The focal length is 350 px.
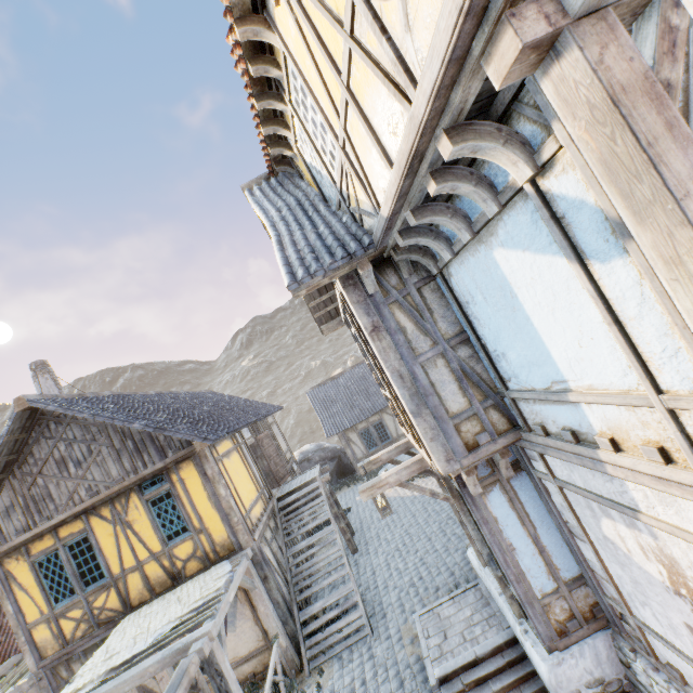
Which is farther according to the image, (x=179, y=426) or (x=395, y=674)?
(x=179, y=426)

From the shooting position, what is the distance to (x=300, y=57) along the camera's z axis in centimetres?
369

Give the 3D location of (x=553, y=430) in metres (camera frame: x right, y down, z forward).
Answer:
(2.26, 0.91, 3.78)

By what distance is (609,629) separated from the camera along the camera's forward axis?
4.75 meters

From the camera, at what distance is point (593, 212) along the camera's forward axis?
215cm

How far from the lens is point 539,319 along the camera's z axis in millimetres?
3107

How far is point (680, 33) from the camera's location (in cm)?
171

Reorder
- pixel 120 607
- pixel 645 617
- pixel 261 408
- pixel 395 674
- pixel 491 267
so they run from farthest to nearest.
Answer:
pixel 261 408, pixel 120 607, pixel 395 674, pixel 645 617, pixel 491 267

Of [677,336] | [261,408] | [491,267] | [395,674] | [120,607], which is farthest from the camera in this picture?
[261,408]

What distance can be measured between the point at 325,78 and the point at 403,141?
152 centimetres

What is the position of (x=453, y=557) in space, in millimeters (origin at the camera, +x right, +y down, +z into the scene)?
(2924, 5774, 9500)

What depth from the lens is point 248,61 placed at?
14.4ft

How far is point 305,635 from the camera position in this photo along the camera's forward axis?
8.76m

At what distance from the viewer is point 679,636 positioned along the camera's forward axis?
347cm

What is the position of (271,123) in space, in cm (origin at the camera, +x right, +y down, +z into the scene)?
(-118, -348, 542)

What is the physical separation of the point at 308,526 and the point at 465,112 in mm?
11661

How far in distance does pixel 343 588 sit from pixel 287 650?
1852 mm

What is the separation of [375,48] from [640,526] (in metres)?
4.57

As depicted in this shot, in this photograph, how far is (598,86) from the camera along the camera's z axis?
161 centimetres

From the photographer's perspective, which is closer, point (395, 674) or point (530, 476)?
point (530, 476)

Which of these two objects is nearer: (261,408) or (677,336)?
(677,336)

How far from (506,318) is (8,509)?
12.0 meters

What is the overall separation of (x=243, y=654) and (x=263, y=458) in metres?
6.28
